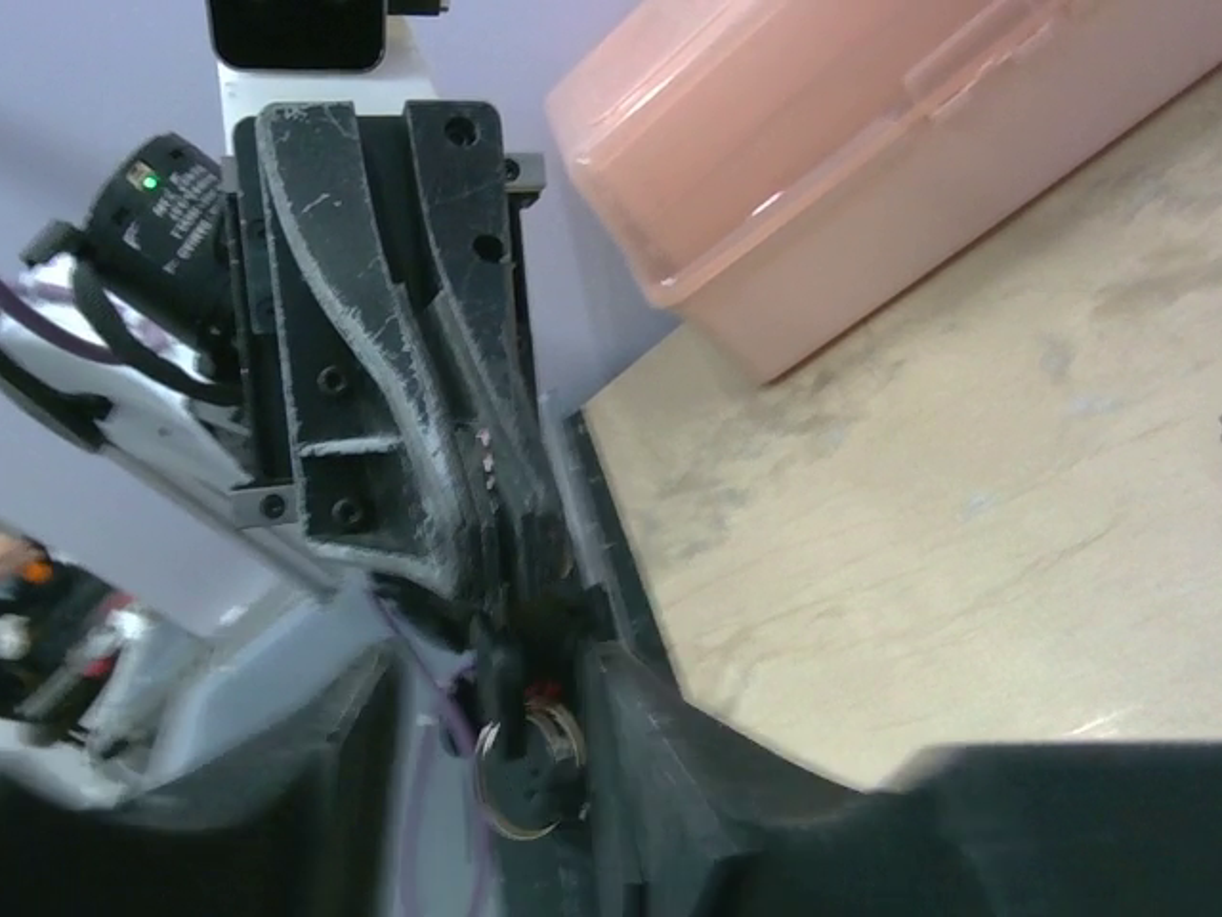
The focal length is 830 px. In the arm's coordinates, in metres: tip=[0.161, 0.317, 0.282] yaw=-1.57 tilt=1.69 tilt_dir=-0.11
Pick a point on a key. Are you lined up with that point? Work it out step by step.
Key: pixel (505, 684)
Going straight down, the gripper lands at: (497, 616)
Gap right in the picture: about 0.002 m
Gap up in the picture: about -0.017 m
Picture right, in the arm's axes = (cos(yaw), sin(yaw)) = (cos(-1.57), sin(-1.57)) = (0.001, -1.000)
Picture up, in the arm's axes = (-sin(yaw), cos(yaw)) = (1.000, 0.001)
Move = gap right * picture right + gap up * picture up = 0.002 * (0.001, -1.000) + (-0.017) * (1.000, 0.001) = (-0.017, -0.002) m
Goal = tip + move = (0.161, 0.317) + (-0.017, -0.002) = (0.144, 0.315) m
Length of the move = sqrt((-0.017)^2 + (-0.002)^2) = 0.017 m
Lined up (within 0.02 m)? 0.017 < 0.02, so yes
